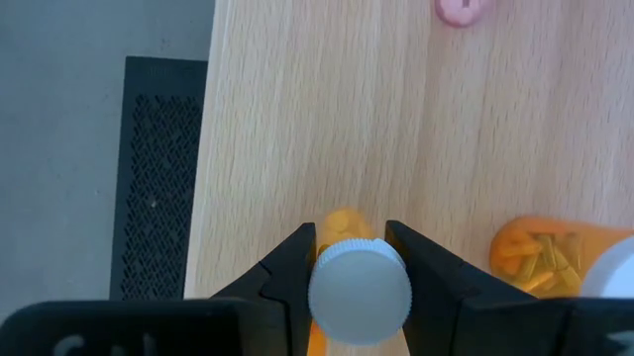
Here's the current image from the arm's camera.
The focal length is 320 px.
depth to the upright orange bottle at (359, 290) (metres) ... 0.075
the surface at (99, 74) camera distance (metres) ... 1.193
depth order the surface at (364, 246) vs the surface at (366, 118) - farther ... surface at (366, 118)
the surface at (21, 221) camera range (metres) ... 1.219
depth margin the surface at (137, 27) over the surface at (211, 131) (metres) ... 1.033
